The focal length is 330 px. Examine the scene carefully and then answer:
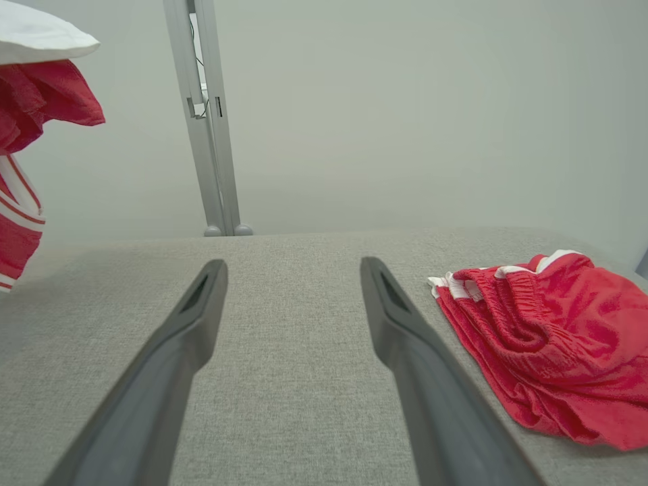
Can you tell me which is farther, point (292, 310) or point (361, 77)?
point (361, 77)

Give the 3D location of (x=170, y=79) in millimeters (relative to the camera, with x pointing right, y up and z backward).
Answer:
(-274, 294, -563)

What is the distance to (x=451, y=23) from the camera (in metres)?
0.563

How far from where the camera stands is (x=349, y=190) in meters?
0.693

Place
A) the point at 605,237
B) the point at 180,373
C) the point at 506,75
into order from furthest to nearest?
the point at 605,237 > the point at 506,75 > the point at 180,373

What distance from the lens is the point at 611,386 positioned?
0.718 ft

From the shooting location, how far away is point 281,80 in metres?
0.582

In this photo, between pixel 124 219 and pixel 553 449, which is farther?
pixel 124 219

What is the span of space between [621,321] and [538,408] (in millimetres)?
83

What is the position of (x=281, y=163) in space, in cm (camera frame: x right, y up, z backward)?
(-8.5, 15.8, -65.5)

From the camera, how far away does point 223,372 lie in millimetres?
228

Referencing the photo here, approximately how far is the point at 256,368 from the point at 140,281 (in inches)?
6.72

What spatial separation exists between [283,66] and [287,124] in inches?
3.85

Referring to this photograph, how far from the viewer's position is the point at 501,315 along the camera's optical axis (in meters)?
0.257

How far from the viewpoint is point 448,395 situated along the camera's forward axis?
0.068 metres

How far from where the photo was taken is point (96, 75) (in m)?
0.548

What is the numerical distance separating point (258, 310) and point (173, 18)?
0.530m
